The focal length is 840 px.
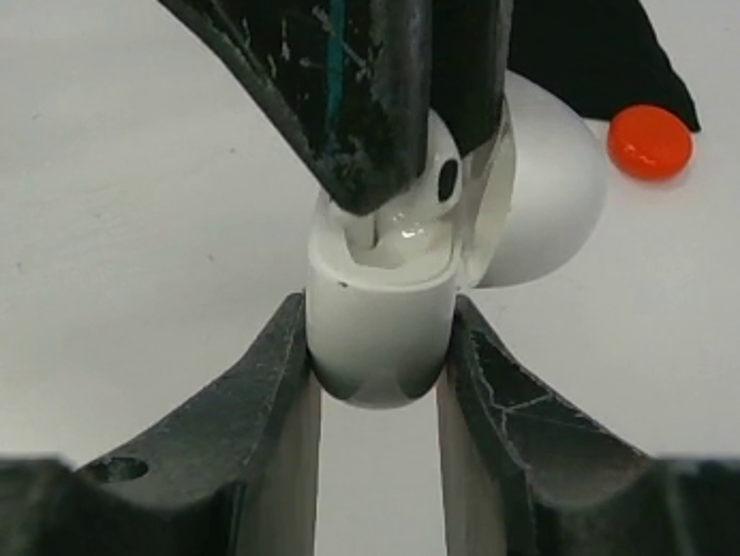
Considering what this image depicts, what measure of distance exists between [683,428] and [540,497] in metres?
0.37

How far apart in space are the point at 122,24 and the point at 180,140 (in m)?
0.10

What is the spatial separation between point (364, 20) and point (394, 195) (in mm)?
23

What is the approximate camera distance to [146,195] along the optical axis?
0.43 m

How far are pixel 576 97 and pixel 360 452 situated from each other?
0.26m

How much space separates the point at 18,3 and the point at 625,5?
1.250ft

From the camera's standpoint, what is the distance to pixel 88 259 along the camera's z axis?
413 millimetres

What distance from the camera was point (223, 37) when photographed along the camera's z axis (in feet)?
0.33

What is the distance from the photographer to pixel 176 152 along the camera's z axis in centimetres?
44.9

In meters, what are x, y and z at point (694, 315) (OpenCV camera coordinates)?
(0.171, 0.019, 0.437)

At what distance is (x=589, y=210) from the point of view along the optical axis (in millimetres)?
114

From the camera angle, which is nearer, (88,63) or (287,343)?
(287,343)

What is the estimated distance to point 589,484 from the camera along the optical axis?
0.232 feet

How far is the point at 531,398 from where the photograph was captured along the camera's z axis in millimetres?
97

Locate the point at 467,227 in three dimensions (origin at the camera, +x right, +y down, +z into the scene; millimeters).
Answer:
(13, -7, 111)

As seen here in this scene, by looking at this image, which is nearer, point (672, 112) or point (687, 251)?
point (687, 251)

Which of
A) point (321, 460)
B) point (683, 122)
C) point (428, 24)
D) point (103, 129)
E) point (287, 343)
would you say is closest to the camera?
point (428, 24)

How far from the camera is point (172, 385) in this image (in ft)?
1.27

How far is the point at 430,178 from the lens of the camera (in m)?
0.11

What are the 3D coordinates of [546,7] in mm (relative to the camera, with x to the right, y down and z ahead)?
(112, -172, 515)

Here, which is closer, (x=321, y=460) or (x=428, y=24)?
(x=428, y=24)

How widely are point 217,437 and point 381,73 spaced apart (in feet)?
0.14

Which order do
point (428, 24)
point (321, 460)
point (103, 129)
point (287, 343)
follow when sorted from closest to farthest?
1. point (428, 24)
2. point (287, 343)
3. point (321, 460)
4. point (103, 129)
